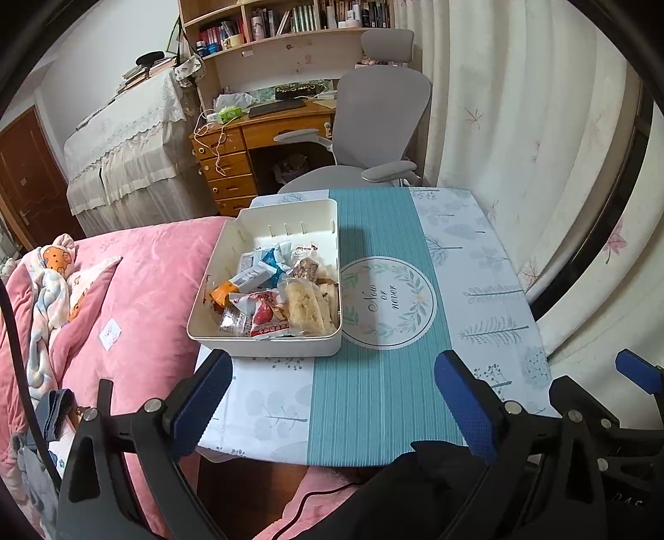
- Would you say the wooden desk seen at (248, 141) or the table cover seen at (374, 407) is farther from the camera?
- The farther one is the wooden desk.
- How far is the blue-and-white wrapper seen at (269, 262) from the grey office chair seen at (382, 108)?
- 79.2 centimetres
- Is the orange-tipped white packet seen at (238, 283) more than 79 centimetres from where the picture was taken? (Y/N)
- N.
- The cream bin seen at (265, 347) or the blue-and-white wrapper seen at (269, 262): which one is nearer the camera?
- Looks like the cream bin.
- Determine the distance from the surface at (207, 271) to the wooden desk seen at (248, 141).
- Looks like 108.9 centimetres.
